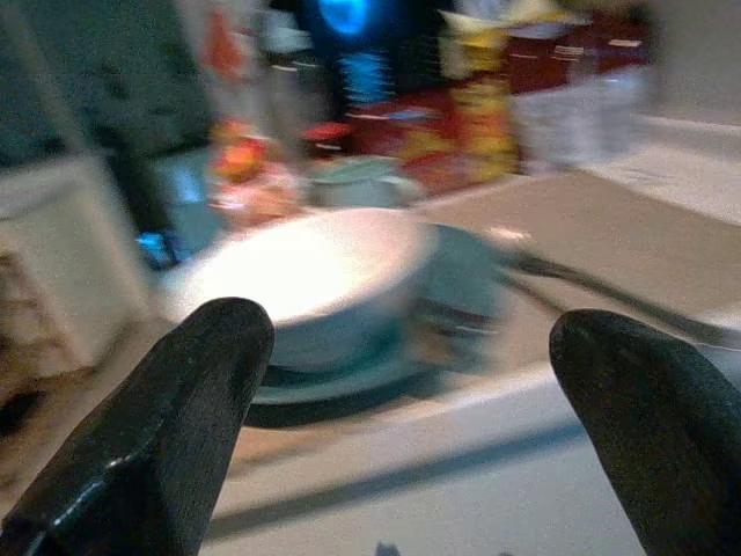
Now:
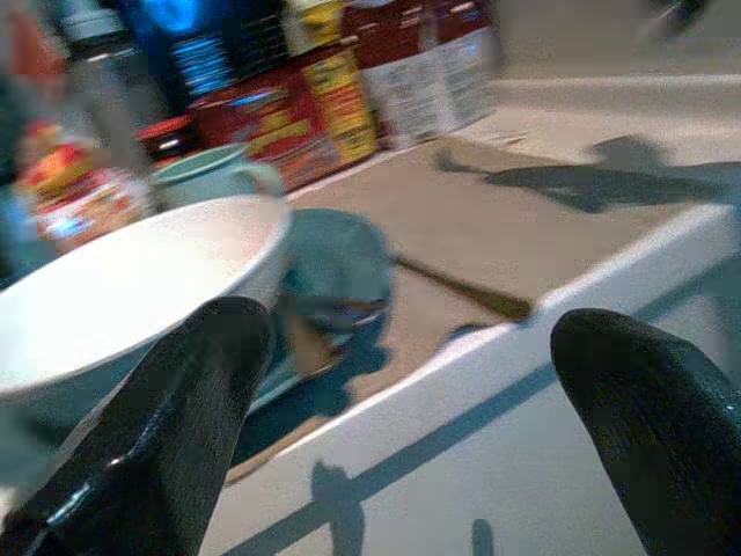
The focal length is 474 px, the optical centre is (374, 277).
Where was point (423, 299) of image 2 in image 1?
[529, 324]
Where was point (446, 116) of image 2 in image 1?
[588, 148]
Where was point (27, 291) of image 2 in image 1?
[218, 258]
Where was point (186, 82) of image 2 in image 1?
[350, 91]
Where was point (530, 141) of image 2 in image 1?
[673, 186]
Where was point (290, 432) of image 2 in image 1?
[396, 410]
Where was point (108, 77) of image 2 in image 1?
[287, 83]
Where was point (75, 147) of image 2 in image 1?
[255, 142]
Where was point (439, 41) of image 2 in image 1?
[597, 75]
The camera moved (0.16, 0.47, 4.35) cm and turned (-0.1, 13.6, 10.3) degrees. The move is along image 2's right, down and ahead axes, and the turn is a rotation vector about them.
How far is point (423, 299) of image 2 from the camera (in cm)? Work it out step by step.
In image 1: (529, 324)
Lens distortion: small
Without the rotation = (529, 324) rotated by (0.1, -13.6, -10.3) degrees = (417, 304)
Shift in x = 417 − 423 = -6 px, too small to triangulate
Depth ≈ 25.8 cm
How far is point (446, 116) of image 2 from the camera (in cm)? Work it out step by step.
In image 1: (588, 148)
Lens distortion: small
Without the rotation = (588, 148) rotated by (0.1, -13.6, -10.3) degrees = (440, 132)
Shift in y = 132 − 116 = 16 px
Pixels from centre = 132 − 277 = -145 px
Depth = (focal length × move down − pixels from centre × move ahead) / shift = (474 × 0.47 − (-145) × 4.35) / 16 = (222.78 − (-630.75)) / 16 = 853.53 / 16 = 53.3 cm
